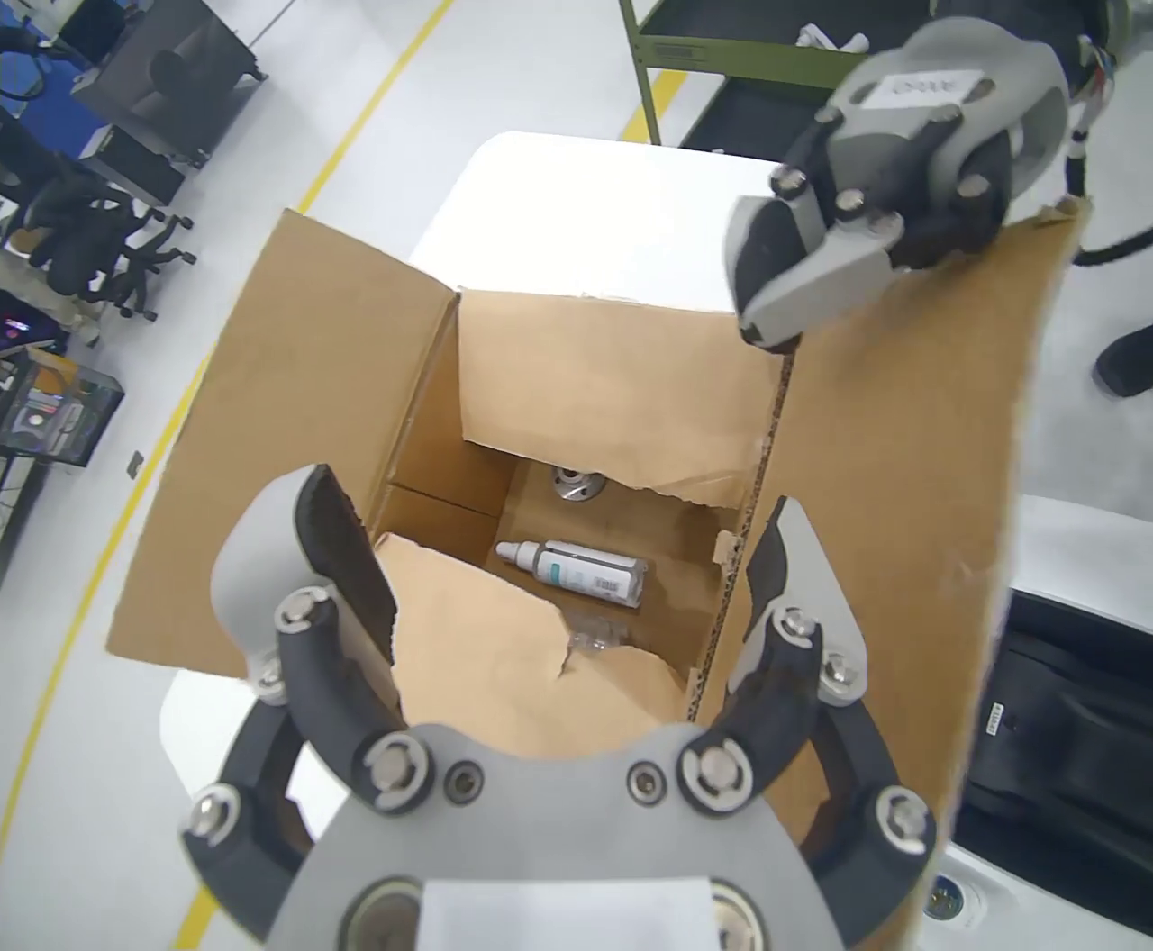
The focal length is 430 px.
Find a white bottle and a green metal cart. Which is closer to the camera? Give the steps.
White bottle: at (576, 568), depth ~ 36.9 cm
Green metal cart: at (719, 45), depth ~ 68.1 cm
Compare the depths: 36.9 < 68.1
Closer to the camera: white bottle
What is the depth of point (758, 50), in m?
0.654
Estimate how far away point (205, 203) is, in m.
2.340
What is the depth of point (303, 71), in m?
2.347
